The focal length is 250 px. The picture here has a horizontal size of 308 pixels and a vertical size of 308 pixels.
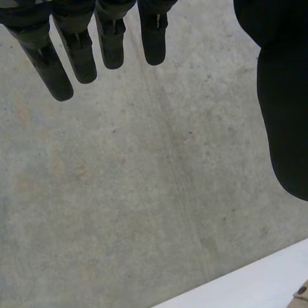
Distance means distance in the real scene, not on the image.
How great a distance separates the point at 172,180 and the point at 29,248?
410mm

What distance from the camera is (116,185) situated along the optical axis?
0.696 meters

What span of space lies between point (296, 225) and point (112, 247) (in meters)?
0.574

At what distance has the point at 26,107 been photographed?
66.7 centimetres

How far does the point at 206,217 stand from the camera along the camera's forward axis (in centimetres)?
73.6

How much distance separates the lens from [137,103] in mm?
723

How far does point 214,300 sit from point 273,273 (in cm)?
18.3

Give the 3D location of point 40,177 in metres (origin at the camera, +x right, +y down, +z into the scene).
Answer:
(-0.293, 0.061, 0.661)

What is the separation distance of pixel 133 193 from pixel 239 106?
0.419 meters

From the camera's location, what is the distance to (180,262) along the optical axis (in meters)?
0.712

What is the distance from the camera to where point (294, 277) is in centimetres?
63.8

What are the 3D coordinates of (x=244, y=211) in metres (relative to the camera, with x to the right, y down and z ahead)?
(0.273, 0.174, 0.759)

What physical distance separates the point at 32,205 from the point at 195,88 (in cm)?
55.4

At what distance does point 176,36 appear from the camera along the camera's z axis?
2.487 ft

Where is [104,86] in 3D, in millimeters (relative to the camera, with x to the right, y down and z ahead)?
(-137, -187, 709)

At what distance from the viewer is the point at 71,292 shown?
65.3 cm

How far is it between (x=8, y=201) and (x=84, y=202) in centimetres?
18.6

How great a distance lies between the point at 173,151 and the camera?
732 mm
